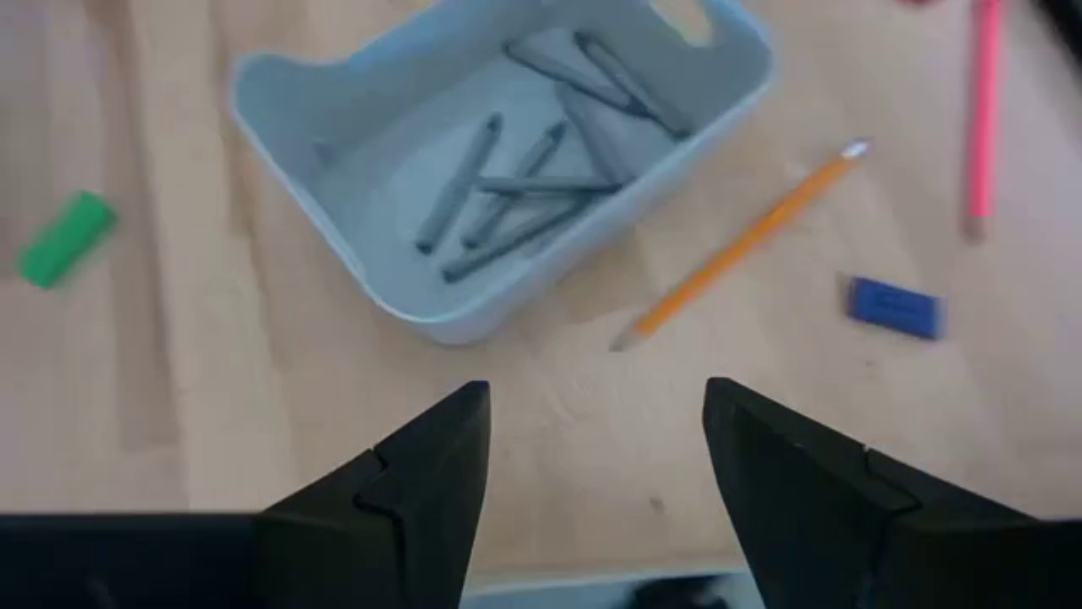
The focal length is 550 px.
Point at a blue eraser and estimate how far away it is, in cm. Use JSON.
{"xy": [891, 307], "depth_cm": 27.6}
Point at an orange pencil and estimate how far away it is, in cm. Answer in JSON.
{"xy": [670, 305], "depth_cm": 27.3}
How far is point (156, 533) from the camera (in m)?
0.034
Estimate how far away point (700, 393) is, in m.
0.265
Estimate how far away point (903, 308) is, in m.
0.276
